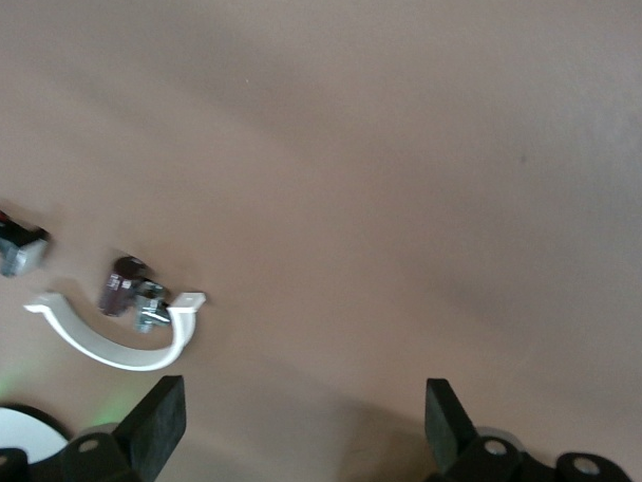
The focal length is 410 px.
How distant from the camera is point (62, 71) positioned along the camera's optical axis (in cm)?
31.6

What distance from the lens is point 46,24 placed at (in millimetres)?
300

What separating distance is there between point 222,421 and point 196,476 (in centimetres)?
15.0

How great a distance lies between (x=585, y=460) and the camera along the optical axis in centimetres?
9.4

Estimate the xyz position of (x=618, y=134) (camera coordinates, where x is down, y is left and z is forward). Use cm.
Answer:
(-7.0, -19.6, 26.3)

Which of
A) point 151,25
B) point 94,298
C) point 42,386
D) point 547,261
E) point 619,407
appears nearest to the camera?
point 151,25

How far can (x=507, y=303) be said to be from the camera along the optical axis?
0.343m

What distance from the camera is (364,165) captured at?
1.008 feet

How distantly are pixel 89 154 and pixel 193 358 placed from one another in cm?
23.6

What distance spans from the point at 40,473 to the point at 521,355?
371 millimetres

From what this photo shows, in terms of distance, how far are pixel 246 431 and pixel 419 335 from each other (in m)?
0.269

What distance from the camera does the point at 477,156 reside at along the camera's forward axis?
0.288 meters

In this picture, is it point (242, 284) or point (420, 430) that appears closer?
point (242, 284)

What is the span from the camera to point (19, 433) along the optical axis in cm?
56.4

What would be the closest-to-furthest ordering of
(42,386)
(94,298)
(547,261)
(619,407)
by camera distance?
(547,261)
(619,407)
(94,298)
(42,386)

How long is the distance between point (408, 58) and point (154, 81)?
7.27 inches

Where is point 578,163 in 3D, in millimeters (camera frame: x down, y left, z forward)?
(-54, -177, 277)

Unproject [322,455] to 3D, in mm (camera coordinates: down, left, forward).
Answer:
(265, -2, 502)

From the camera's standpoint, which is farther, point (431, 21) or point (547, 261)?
point (547, 261)

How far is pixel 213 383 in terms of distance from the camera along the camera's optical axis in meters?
0.470

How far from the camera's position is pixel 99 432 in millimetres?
112

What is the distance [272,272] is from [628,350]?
31.8 cm

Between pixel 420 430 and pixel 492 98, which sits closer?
pixel 492 98
